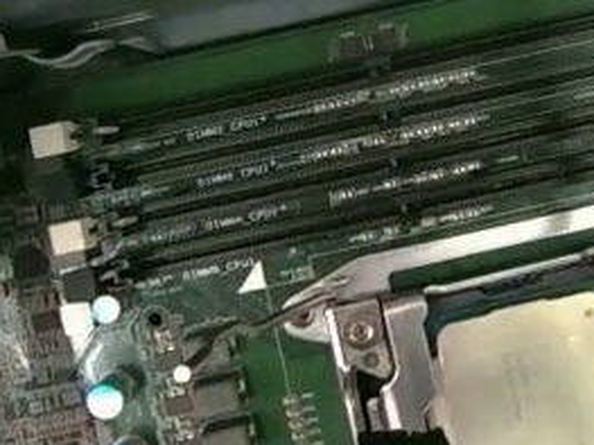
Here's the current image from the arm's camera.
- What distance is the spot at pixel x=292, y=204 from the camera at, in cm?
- About 20.1 cm.
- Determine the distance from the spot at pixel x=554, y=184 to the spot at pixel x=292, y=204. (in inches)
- My estimate is 2.3 in.
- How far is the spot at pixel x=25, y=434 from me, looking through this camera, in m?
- Approximately 0.210 m.
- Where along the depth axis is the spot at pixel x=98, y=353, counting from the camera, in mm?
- It's 208 mm away.
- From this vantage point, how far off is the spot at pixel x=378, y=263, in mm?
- It's about 201 mm away.
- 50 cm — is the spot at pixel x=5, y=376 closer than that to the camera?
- yes
